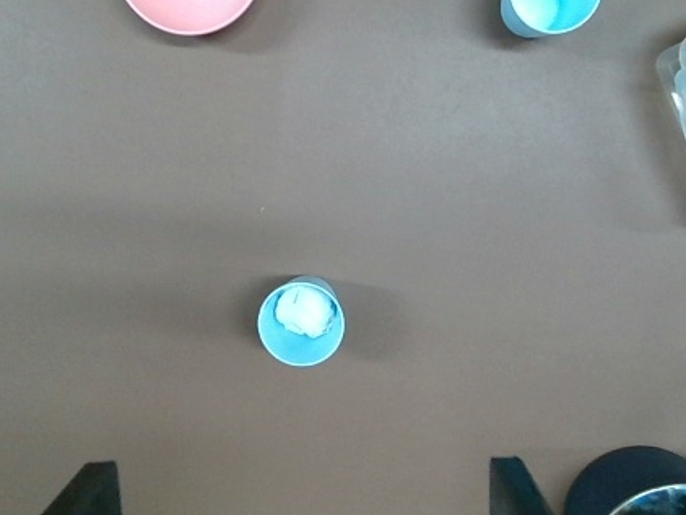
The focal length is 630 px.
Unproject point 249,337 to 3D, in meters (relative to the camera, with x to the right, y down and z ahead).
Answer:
(-0.095, 0.081, 0.646)

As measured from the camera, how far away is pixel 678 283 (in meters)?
0.617

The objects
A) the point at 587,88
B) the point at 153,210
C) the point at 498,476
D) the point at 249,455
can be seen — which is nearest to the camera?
the point at 498,476

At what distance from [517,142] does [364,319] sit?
229 mm

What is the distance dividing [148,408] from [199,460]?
0.252ft

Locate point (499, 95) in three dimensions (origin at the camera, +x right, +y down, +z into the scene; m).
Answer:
(0.150, -0.155, 0.594)

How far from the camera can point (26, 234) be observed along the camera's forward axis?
25.07 inches

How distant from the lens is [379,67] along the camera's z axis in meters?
0.594

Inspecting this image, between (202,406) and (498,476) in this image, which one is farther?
(202,406)

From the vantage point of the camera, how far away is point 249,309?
641mm

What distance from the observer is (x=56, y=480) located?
2.239 ft

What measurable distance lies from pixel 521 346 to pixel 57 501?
1.834 feet

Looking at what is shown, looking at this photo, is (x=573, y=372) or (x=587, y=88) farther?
(x=573, y=372)

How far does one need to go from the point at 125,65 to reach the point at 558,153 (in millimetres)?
426

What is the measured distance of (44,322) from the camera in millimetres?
652

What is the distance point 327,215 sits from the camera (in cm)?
62.1

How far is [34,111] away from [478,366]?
20.08 inches

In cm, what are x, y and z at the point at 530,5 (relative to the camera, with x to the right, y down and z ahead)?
(17.4, -23.3, 57.1)

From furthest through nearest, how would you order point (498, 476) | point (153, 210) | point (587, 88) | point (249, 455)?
point (249, 455) → point (153, 210) → point (587, 88) → point (498, 476)

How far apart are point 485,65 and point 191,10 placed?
0.282 m

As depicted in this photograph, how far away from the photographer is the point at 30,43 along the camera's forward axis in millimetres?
603

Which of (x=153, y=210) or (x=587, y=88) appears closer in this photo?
(x=587, y=88)

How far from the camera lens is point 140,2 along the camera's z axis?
0.567m
